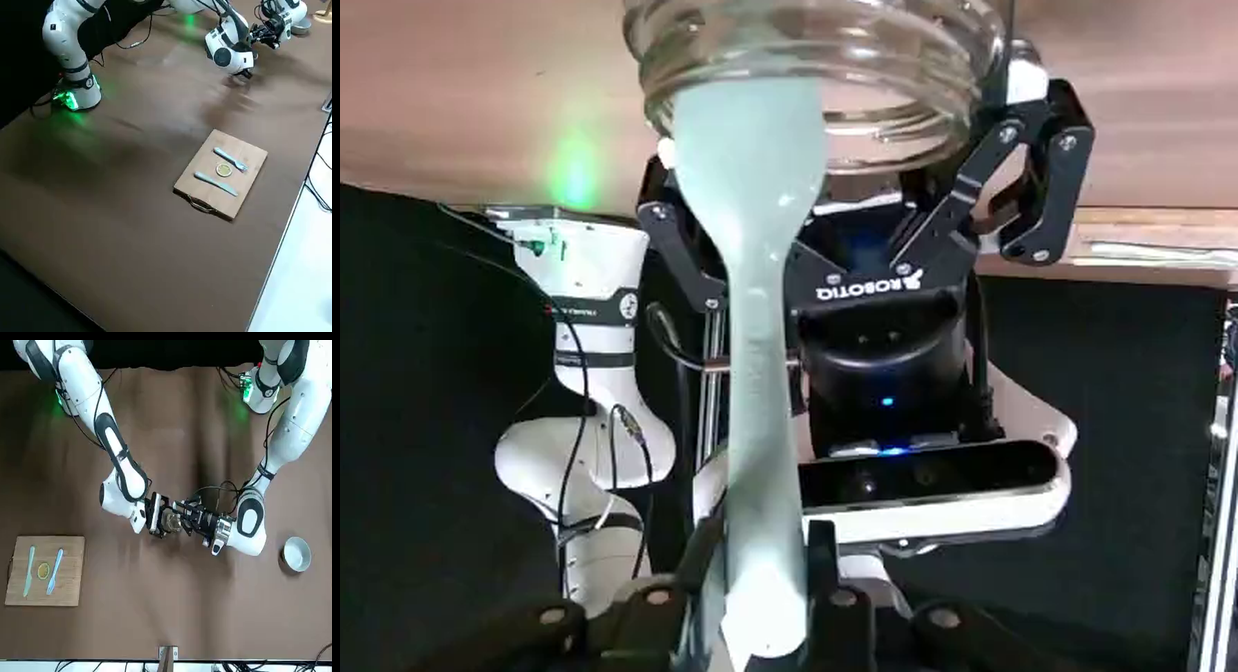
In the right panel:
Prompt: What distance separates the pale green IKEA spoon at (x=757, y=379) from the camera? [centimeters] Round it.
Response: ~14 cm

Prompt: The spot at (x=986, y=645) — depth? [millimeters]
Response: ~92 mm

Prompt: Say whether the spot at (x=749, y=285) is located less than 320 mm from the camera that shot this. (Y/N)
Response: Y

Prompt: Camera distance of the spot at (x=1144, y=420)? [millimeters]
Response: ~1171 mm

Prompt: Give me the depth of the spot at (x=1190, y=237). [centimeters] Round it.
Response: ~52 cm

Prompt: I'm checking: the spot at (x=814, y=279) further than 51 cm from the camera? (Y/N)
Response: N

